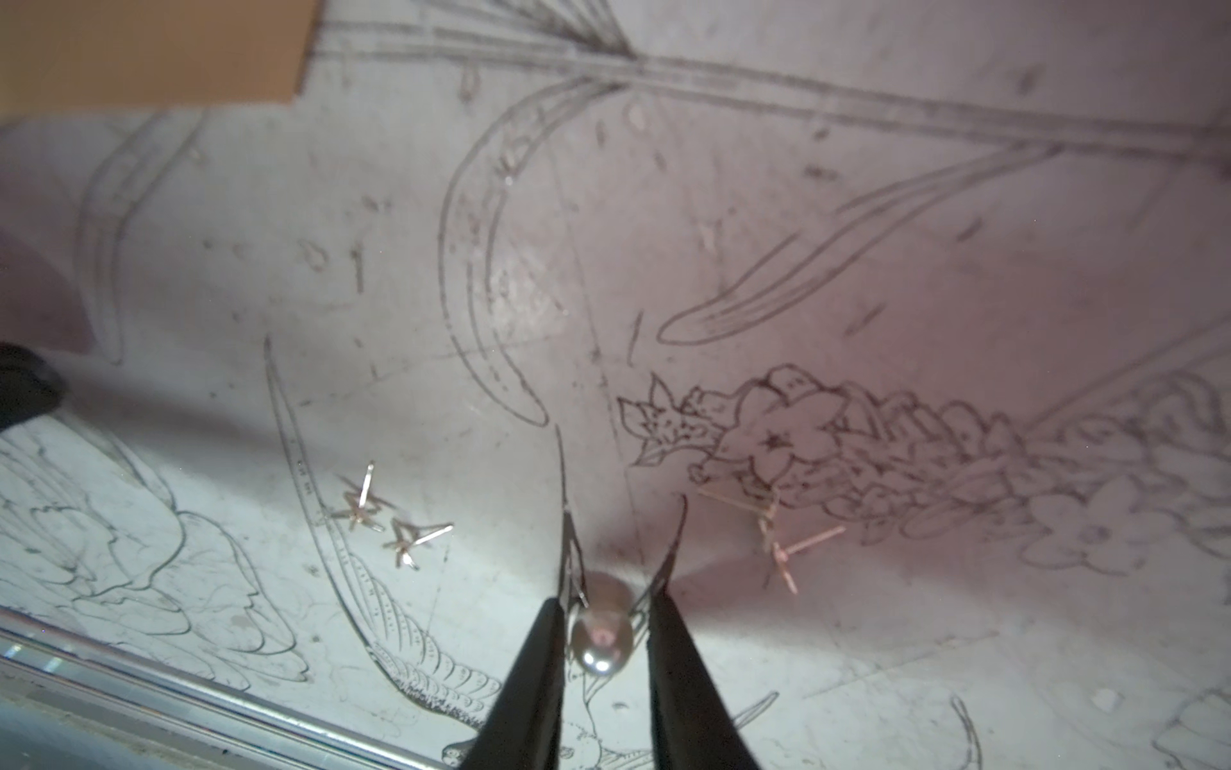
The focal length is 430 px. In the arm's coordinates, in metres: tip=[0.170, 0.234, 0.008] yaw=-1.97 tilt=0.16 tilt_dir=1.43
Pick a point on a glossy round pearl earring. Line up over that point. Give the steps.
Glossy round pearl earring: at (600, 643)
Spot straight below the gripper: (607, 624)
Gap right in the image ≈ -0.002 m
Gap up in the image ≈ -0.003 m
Image right, in the arm's axes = (cos(yaw), sin(yaw)) = (cos(-1.97), sin(-1.97)) = (-0.389, -0.921)
Image up, in the arm's axes = (-sin(yaw), cos(yaw)) = (0.921, -0.389)
Move = gap right · image right + gap up · image up = -0.002 · (-0.389, -0.921) + (-0.003) · (0.921, -0.389) = (-0.002, 0.003) m
New position = tip + move = (0.170, 0.234) + (-0.002, 0.003) = (0.168, 0.237) m
Distance to move = √((-0.002)² + 0.003²) = 0.004 m
Lined up already (within 0.02 m)? 0.004 < 0.02, so yes
